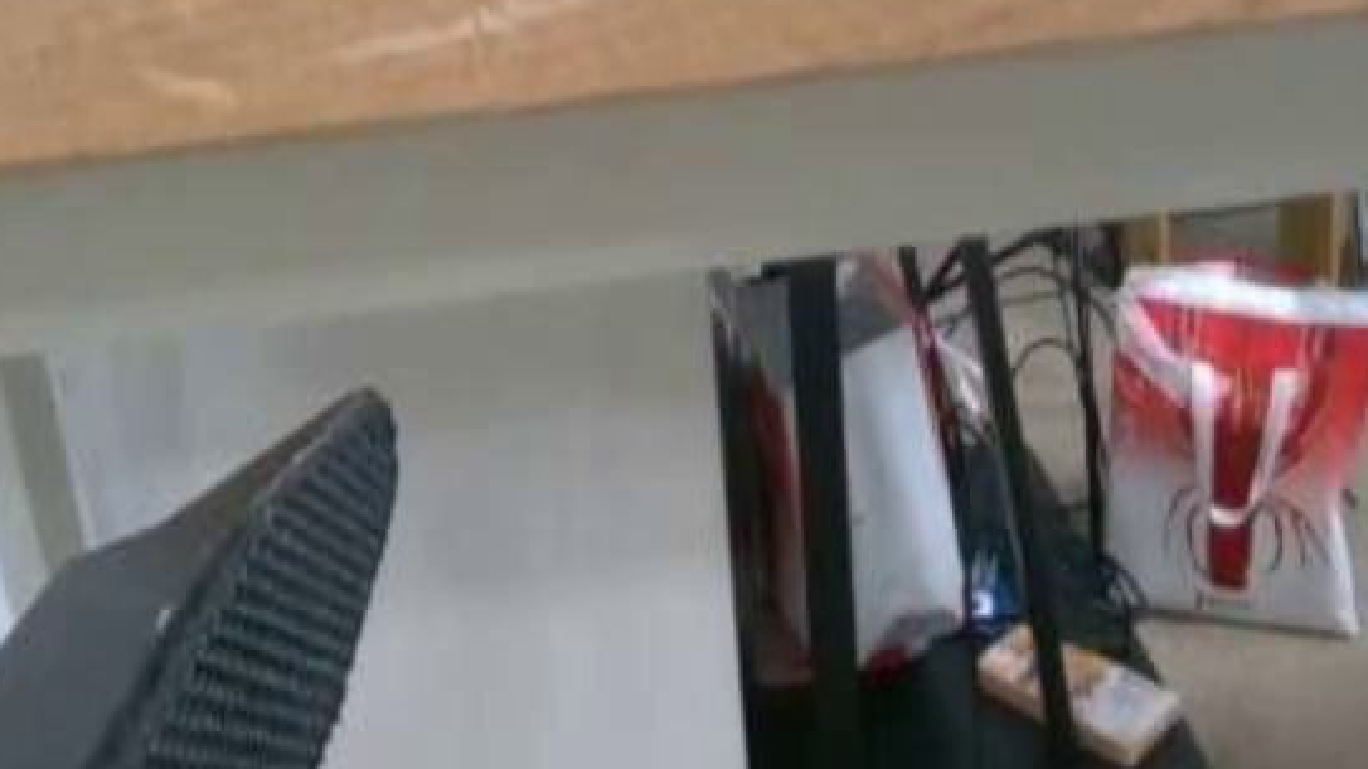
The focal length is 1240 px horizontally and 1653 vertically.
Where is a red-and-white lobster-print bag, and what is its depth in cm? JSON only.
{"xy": [1240, 371], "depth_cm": 139.8}
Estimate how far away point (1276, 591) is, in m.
1.442
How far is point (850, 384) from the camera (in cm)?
115.8
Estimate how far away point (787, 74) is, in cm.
17.5
